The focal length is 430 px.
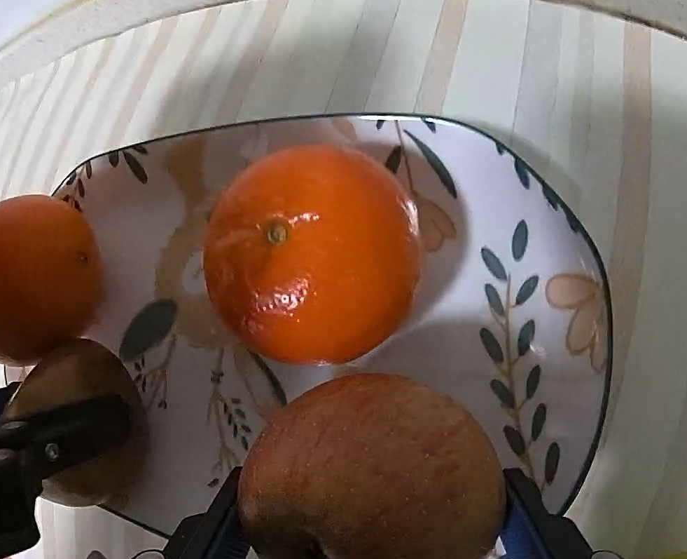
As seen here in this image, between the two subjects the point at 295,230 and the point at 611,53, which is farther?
the point at 611,53

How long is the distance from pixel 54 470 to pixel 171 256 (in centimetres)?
10.5

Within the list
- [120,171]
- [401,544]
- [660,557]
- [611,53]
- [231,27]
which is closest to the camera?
[401,544]

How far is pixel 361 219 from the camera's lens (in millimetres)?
104

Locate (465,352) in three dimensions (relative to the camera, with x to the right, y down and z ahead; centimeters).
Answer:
(3.9, 2.3, 13.3)

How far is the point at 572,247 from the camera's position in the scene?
0.112m

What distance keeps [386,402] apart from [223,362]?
9.2cm

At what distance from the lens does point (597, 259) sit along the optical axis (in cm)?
10.7

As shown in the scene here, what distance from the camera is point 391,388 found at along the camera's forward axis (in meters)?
0.092

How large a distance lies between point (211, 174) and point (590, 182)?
145mm

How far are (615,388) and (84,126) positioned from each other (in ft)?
1.048

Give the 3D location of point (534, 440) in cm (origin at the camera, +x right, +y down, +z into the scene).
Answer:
(5.6, 4.6, 11.2)

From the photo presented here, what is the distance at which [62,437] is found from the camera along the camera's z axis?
0.096m

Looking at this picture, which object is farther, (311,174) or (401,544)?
(311,174)

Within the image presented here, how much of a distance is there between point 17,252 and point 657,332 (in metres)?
0.237

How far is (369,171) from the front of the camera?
0.111 m

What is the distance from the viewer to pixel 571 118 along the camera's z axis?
14.5cm

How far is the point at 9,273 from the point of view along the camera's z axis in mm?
131

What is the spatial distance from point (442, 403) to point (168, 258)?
0.136 m

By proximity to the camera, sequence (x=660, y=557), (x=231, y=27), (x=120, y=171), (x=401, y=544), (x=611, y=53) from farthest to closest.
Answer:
(x=231, y=27) > (x=120, y=171) > (x=611, y=53) > (x=660, y=557) > (x=401, y=544)

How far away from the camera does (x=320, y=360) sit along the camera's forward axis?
116 mm

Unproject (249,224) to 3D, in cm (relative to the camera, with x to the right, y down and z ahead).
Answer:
(-2.4, -1.5, 10.9)

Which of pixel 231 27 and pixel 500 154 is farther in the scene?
pixel 231 27
